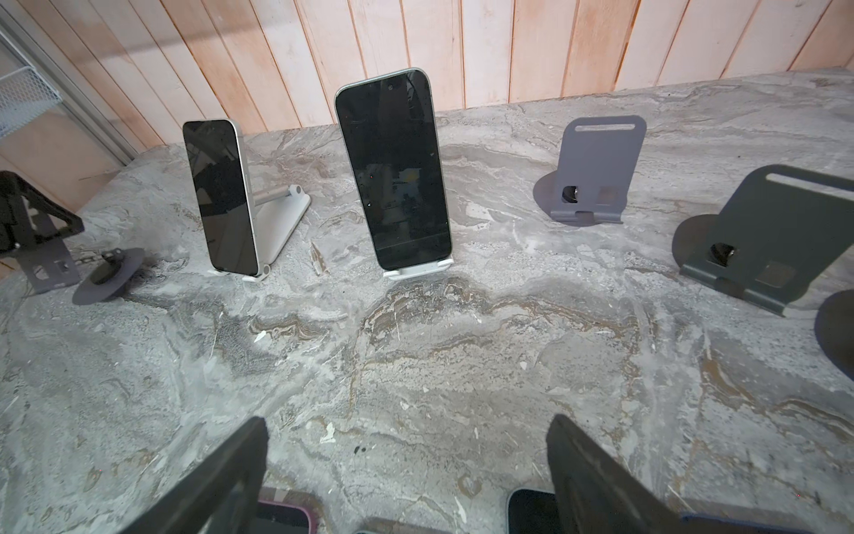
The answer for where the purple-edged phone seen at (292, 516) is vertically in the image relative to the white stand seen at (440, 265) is down.
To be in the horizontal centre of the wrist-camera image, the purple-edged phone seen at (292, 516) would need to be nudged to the right.
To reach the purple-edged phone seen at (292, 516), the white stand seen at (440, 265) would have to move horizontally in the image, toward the left.
